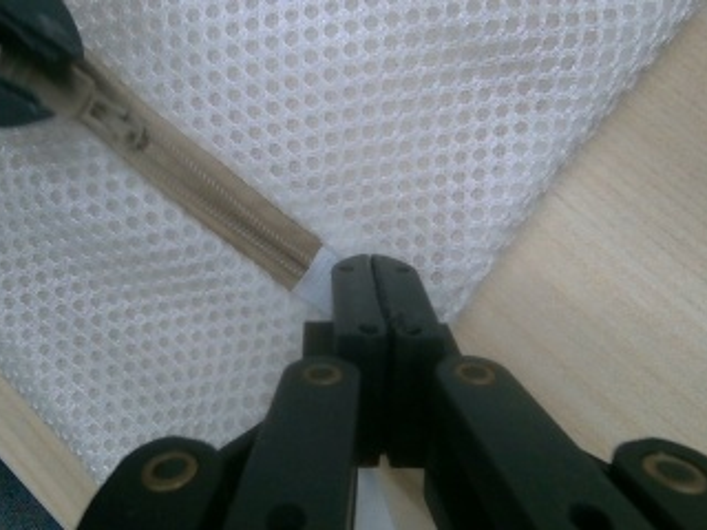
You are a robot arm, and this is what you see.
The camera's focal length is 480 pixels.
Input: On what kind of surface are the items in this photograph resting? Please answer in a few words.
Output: A light wood-grain surface
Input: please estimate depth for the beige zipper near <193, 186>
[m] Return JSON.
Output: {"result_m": 0.107}
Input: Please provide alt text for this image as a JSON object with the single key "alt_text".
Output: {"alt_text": "Black gripper jaws above white mesh fabric with a beige zipper on a light wood-grain surface."}
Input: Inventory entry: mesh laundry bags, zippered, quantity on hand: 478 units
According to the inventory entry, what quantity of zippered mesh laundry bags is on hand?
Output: The quantity on hand is 478 units.
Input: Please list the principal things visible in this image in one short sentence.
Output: The image shows white mesh fabric with a beige zipper, a light wood-grain surface, and the black jaws of a gripper.
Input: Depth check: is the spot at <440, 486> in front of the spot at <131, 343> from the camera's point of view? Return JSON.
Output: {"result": true}
